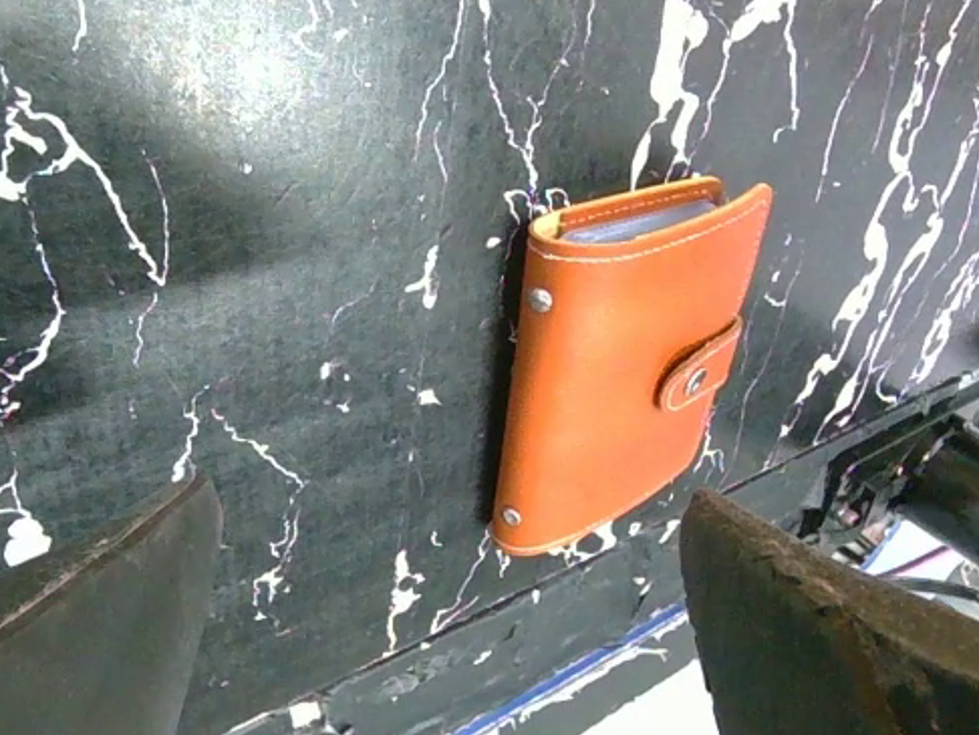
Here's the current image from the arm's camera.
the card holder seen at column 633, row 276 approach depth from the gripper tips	7.5 cm.
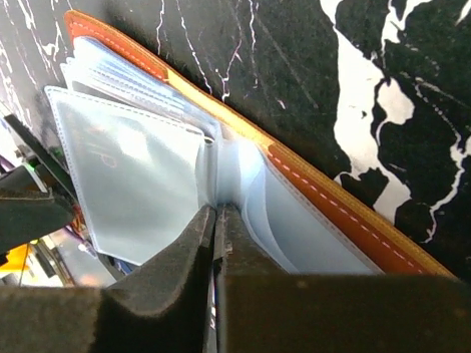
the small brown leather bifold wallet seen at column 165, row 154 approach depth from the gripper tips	0.8 cm.
